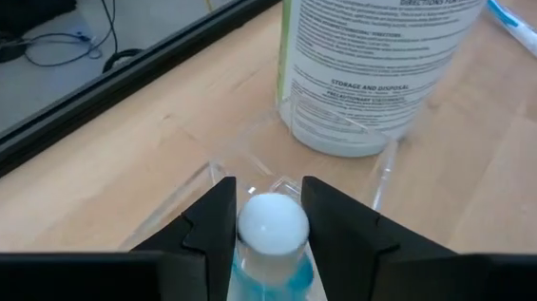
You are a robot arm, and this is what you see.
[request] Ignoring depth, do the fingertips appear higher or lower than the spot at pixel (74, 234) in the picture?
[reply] higher
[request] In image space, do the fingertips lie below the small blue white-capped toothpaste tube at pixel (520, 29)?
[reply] yes
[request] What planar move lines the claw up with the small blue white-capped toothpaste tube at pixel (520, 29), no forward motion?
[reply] 26.1 cm to the right, 4.9 cm up
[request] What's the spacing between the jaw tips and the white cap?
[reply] 1.8 cm
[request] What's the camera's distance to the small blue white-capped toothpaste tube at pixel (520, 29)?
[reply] 29.5 cm
